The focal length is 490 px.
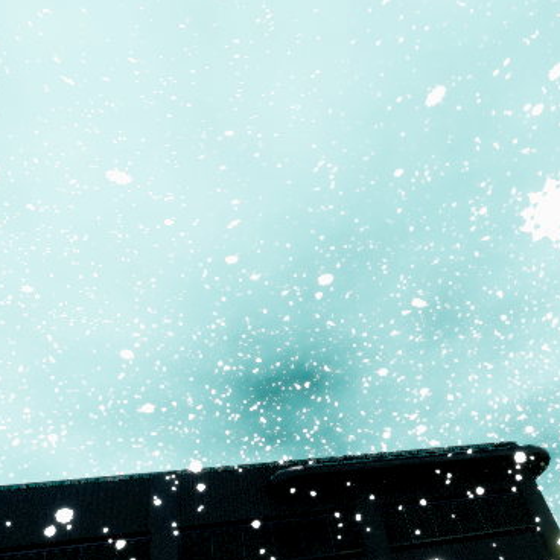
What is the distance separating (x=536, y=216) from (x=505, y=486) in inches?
932

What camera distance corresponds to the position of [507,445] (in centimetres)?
2183

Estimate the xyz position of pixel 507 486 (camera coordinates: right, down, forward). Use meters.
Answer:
(10.48, 9.49, 20.30)

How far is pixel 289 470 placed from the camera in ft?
60.7

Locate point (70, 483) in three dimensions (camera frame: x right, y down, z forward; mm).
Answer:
(-7978, 7896, 18369)

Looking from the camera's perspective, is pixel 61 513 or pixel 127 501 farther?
pixel 127 501

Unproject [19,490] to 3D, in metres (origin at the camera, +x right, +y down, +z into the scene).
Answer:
(-9.71, 8.00, 18.05)

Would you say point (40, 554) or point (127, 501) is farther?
point (127, 501)

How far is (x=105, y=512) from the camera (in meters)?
17.7

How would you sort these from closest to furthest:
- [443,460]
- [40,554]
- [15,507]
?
[40,554]
[15,507]
[443,460]

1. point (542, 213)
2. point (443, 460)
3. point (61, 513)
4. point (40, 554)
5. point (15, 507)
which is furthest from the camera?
point (443, 460)

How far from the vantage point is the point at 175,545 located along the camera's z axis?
16.8m

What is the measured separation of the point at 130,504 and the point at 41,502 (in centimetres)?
311

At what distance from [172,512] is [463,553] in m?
11.8

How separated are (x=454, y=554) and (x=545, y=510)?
5151mm

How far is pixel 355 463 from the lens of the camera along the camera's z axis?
1899 cm

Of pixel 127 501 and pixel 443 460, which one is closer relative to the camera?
pixel 127 501

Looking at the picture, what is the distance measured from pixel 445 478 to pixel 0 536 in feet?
57.8

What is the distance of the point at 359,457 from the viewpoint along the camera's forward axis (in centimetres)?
2044

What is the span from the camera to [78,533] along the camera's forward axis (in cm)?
1701

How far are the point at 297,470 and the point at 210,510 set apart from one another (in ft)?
12.2

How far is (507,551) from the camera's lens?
58.7 feet

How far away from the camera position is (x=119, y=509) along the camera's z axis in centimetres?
1785
